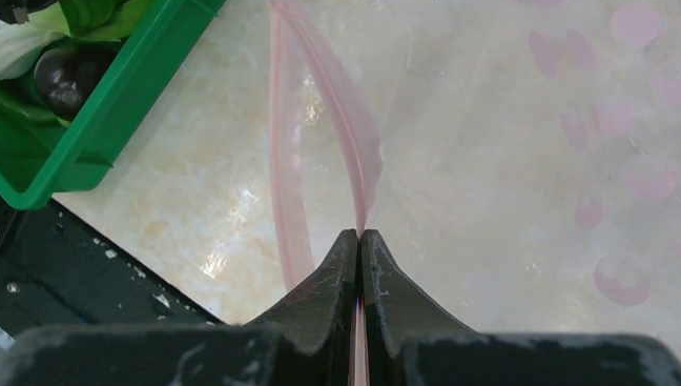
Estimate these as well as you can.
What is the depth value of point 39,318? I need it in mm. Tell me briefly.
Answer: From the lens, point 39,318 is about 403 millimetres away.
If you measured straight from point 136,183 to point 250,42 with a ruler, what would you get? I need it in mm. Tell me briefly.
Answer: The segment joining point 136,183 and point 250,42 has a length of 149 millimetres.
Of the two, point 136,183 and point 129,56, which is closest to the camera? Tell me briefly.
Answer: From the camera's viewpoint, the closer of point 136,183 and point 129,56 is point 129,56.
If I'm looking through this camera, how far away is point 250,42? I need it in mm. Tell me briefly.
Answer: Seen from the camera, point 250,42 lies at a depth of 354 millimetres.
